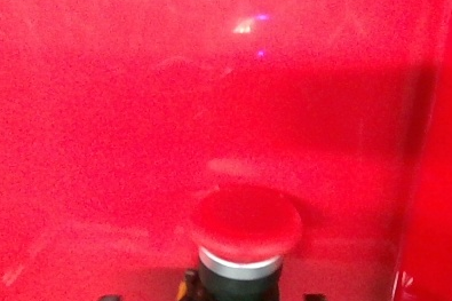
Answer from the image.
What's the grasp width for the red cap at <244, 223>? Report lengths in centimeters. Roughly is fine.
4 centimeters

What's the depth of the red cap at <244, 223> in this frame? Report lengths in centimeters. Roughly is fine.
14 centimeters

